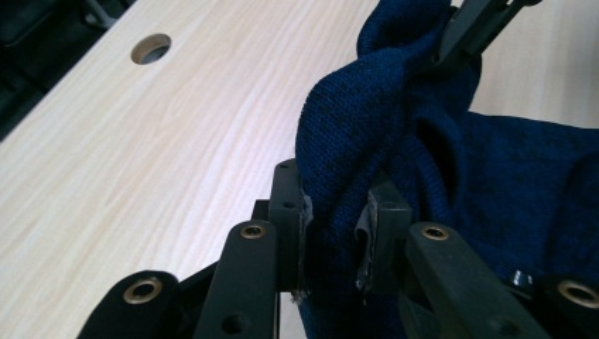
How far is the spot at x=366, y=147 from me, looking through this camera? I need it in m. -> 0.083 metres.
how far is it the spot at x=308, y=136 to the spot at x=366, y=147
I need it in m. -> 0.016 metres.
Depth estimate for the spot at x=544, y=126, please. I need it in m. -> 0.219 metres.
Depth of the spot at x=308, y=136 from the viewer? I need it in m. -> 0.085 metres.
